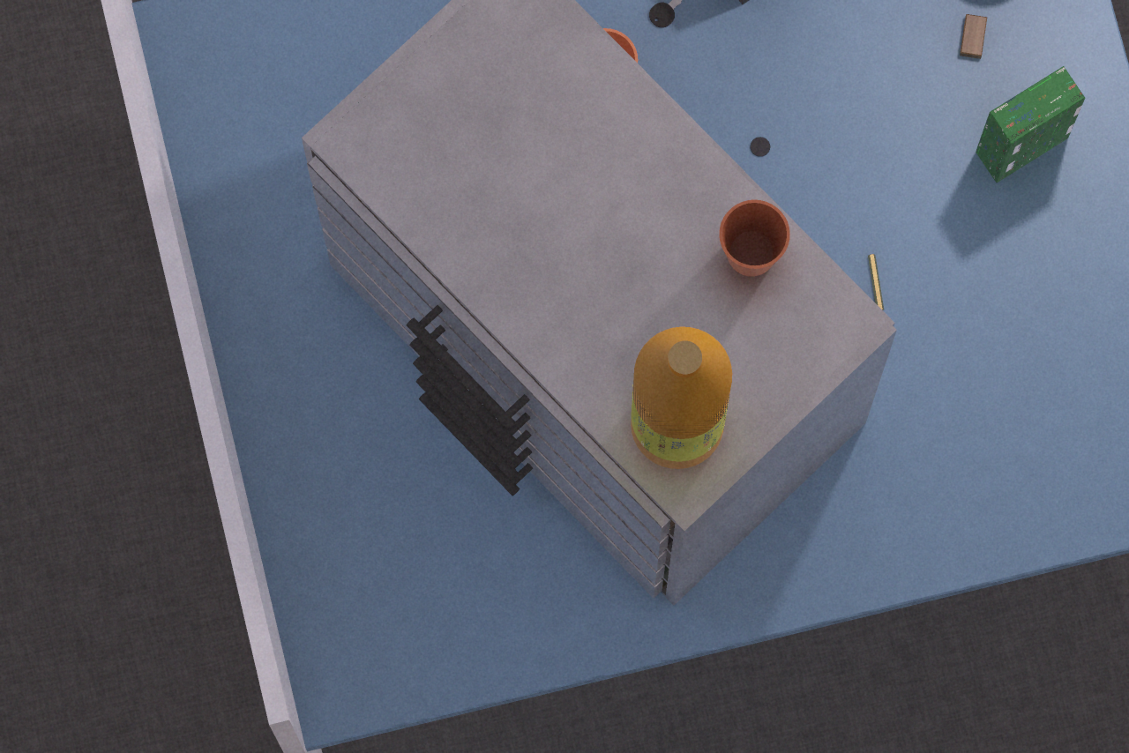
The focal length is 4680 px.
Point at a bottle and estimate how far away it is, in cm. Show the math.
Position in the image: (680, 397)
Edge pixels: (633, 394), (728, 401)
Size in the image = √((728 - 633)² + (401 - 394)²) = 95 px
Physical size ≈ 8.5 cm
Depth = focal length · physical size / size in the image = 4680 · 8.5 / 95 = 418.7 cm
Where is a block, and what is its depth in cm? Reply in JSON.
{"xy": [973, 36], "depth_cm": 495.8}
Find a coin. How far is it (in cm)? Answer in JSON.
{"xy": [759, 146], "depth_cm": 494.6}
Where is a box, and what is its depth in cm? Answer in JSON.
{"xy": [1029, 124], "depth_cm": 477.7}
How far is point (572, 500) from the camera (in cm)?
476.6
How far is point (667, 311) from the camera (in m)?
4.426
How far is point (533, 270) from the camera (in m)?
4.434
